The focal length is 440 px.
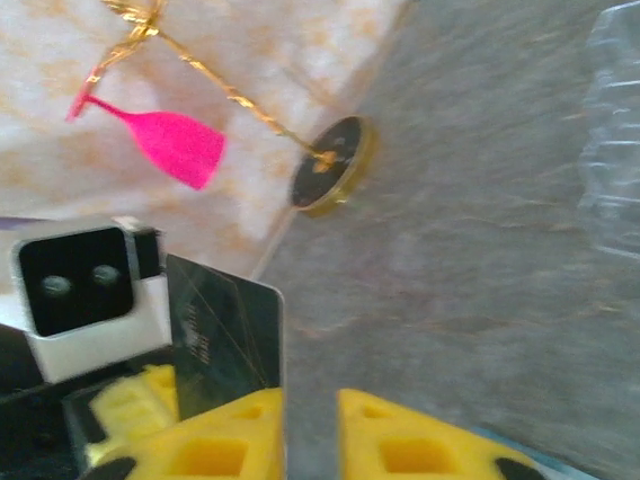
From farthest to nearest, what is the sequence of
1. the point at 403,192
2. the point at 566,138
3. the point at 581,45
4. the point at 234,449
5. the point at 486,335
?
the point at 403,192
the point at 581,45
the point at 566,138
the point at 486,335
the point at 234,449

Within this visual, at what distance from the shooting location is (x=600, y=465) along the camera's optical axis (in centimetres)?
22.9

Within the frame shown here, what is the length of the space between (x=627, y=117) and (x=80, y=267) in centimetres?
36.1

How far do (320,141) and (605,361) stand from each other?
48.5 centimetres

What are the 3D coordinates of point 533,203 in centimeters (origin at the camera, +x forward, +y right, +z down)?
(34.2, 16.5, -2.8)

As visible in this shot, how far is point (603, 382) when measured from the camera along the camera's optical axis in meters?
0.247

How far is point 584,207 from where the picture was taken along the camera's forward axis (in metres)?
0.308

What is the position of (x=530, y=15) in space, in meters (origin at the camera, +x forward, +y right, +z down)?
(0.459, 0.218, -0.233)

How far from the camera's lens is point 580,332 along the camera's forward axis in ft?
0.881

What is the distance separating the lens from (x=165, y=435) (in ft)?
0.229

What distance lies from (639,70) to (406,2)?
0.542 meters

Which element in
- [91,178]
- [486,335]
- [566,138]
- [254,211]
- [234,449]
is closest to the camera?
[234,449]

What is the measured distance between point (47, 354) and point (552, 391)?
27.0cm

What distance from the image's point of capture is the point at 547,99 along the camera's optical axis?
0.383m

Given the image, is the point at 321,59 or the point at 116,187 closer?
the point at 116,187

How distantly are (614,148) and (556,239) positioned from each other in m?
0.076

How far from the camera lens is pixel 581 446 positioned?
0.239 metres

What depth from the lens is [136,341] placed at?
0.627 feet

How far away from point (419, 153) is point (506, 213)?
15.6 cm

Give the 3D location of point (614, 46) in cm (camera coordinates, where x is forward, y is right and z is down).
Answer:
(35.7, 23.7, -15.5)

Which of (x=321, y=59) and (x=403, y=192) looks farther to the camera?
(x=321, y=59)

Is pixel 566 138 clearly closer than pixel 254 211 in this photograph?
Yes

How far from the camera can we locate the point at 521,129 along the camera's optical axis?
0.390 meters
